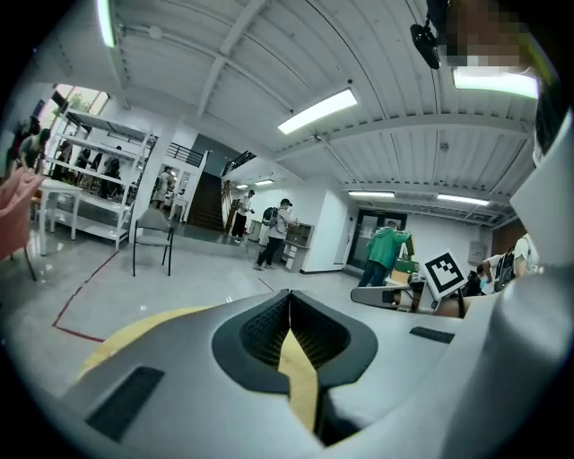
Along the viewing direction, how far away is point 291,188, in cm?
That's 473.3cm.
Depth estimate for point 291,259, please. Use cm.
It's roughly 346.7cm from the lens.
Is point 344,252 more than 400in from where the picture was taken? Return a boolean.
False
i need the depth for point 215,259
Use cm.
276.3cm or so.
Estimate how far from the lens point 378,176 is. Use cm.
Estimated at 304.1cm.
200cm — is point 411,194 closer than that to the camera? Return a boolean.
False
